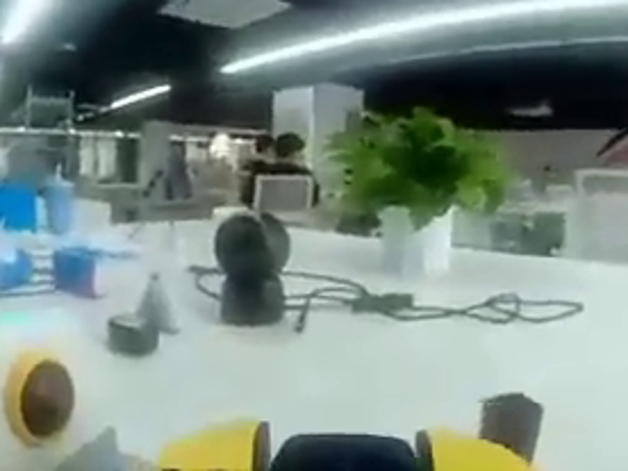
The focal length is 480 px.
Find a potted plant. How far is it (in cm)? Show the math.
Location: (410, 167)
Edges: (373, 215), (483, 134)
Size in the image = sqrt((483 - 373)^2 + (215 - 134)^2) = 137 px
True size: about 25.2 cm
Distance = focal length * true size / size in the image = 480 * 25.2 / 137 = 88.3 cm
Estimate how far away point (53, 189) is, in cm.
113.2
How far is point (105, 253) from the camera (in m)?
0.623
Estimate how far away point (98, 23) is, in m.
3.903
